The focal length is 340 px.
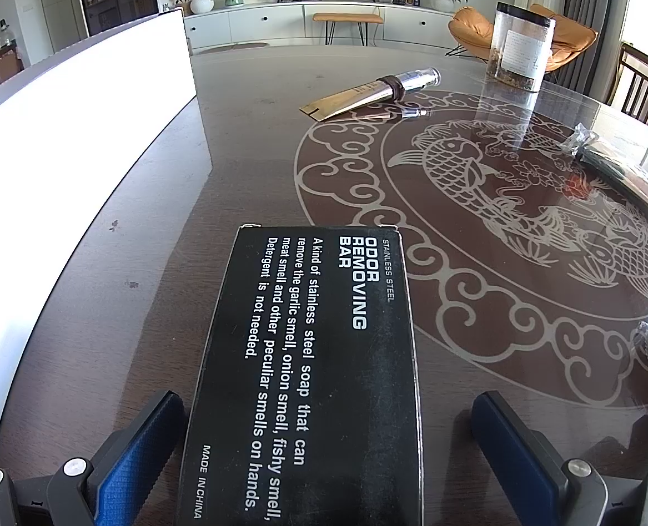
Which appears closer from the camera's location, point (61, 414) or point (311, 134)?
point (61, 414)

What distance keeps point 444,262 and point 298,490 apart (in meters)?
0.12

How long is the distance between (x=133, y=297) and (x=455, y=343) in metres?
0.15

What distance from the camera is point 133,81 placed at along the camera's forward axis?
0.677 feet

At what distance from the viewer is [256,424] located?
76 millimetres

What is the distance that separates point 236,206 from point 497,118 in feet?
0.86

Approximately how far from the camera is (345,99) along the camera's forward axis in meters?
0.27

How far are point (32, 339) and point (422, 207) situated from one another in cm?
22.8

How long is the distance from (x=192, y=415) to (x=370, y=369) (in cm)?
4.9

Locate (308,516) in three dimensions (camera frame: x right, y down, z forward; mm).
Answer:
(-4, 56, 61)

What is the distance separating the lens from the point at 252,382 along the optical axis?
84 mm

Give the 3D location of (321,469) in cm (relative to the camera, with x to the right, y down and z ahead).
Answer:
(-0.1, 4.8, 6.9)

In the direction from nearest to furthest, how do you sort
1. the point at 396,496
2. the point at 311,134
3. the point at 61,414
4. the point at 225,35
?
the point at 396,496 → the point at 61,414 → the point at 311,134 → the point at 225,35

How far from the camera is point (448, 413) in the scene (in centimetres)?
11.1

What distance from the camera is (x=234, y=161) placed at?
222 millimetres

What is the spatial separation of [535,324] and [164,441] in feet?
0.52

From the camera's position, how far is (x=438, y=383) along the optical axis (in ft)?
0.39

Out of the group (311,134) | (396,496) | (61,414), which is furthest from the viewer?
(311,134)

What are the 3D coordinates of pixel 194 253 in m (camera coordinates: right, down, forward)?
(-0.065, -0.006, 0.165)

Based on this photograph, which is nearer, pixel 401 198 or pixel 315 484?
pixel 315 484

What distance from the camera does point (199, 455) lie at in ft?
0.23

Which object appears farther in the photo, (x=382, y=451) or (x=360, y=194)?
(x=360, y=194)

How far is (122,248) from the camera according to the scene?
0.558 feet
